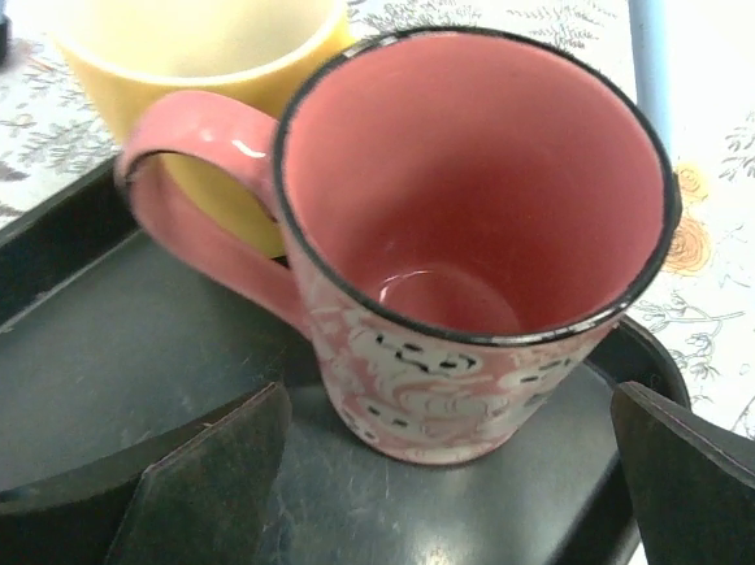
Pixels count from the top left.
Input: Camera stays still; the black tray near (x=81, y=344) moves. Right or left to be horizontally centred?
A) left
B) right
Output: B) right
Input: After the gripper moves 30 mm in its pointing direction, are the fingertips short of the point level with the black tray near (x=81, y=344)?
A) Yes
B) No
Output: A) Yes
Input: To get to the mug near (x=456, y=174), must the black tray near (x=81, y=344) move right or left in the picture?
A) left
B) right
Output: B) right
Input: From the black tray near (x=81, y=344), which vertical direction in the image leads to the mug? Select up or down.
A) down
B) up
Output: B) up
